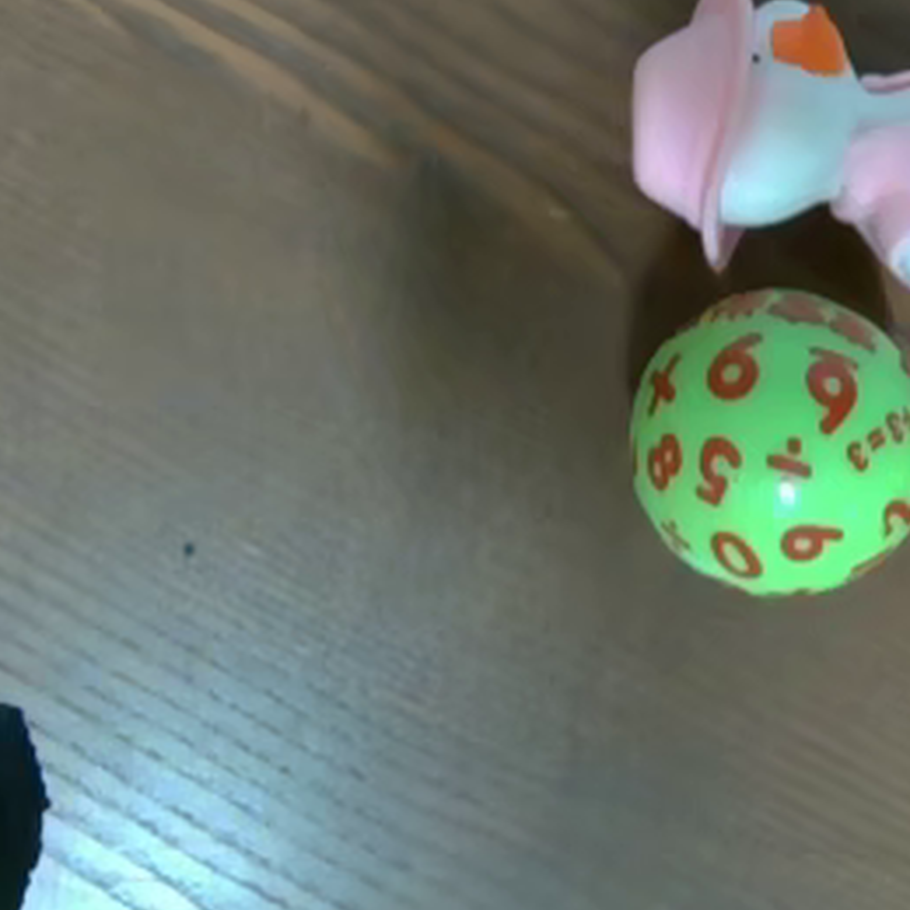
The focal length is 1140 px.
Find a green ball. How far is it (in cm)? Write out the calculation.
Position in the image: (778, 432)
Endpoints: (782, 292), (782, 593)
Size in pixels = 593 − 292 = 301 px
Real size ≈ 6.2 cm
Distance = focal length × real size / size in pixels = 1140 × 6.2 / 301 = 23.5 cm
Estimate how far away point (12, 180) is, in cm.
26.9
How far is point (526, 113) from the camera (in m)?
0.288
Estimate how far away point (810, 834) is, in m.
0.277
